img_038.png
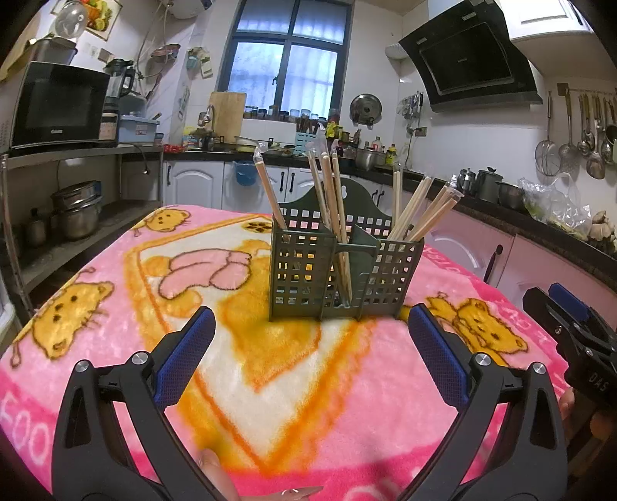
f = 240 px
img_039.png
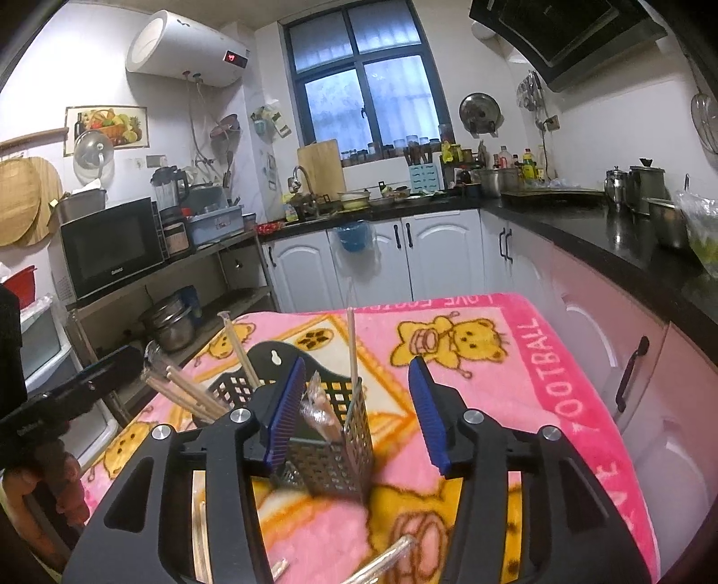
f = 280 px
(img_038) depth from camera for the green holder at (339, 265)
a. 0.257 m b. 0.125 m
a
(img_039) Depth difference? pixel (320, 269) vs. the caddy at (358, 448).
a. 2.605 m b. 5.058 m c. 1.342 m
c
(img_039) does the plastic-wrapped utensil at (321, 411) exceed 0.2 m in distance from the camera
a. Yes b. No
b
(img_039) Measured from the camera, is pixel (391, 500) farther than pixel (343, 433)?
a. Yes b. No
a
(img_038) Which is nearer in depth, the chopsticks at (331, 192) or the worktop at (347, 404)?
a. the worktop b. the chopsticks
a
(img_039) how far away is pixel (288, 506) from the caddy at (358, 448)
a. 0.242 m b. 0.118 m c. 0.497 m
b
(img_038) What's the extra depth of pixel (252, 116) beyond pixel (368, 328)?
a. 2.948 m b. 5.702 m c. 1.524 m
c
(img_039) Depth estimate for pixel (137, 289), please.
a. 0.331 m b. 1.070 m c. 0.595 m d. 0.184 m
b
